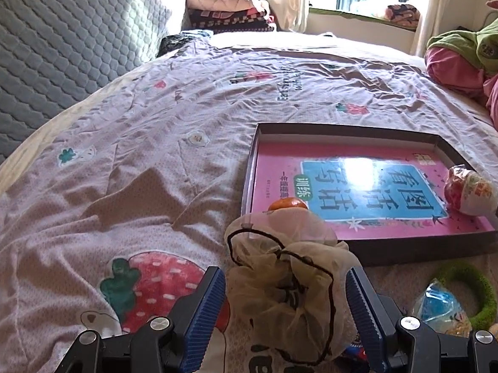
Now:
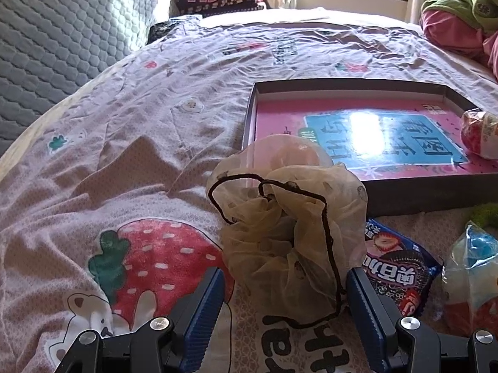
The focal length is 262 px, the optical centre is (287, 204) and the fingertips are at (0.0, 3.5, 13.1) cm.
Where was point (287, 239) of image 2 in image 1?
[286, 289]
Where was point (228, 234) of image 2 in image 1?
[234, 277]
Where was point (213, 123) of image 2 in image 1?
[217, 161]
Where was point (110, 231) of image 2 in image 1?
[122, 259]
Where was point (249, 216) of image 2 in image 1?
[259, 266]
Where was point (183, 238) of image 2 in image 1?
[188, 275]
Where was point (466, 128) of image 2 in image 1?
[449, 184]
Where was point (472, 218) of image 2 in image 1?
[438, 275]
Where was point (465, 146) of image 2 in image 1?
[447, 200]
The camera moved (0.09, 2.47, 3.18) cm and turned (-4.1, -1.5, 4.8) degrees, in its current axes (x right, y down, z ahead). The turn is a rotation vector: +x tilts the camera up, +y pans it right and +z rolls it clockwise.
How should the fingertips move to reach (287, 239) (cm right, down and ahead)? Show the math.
Match in image 1: (286, 289)
Lens distortion: too large to triangulate
Depth ≈ 13.3 cm
Right of the camera = (x - centre x) · depth / focal length = (287 - 287) · 13.3 / 262 = 0.0 cm
Down from the camera = (y - centre y) · depth / focal length = (239 - 204) · 13.3 / 262 = 1.8 cm
From the fingertips = (right, down, depth) - fingertips = (0.0, 1.8, 13.3) - (0.0, 3.5, 13.1) = (0.0, -1.7, 0.2) cm
Between the fingers? maybe
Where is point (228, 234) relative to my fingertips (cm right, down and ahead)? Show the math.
Match in image 1: (234, 277)
Lens distortion: too large to triangulate
Depth ≈ 14.8 cm
Right of the camera = (x - centre x) · depth / focal length = (228 - 287) · 14.8 / 262 = -3.3 cm
Down from the camera = (y - centre y) · depth / focal length = (234 - 204) · 14.8 / 262 = 1.7 cm
From the fingertips = (right, down, depth) - fingertips = (-3.3, 1.7, 14.8) - (0.0, 3.5, 13.1) = (-3.3, -1.8, 1.7) cm
Between the fingers? no
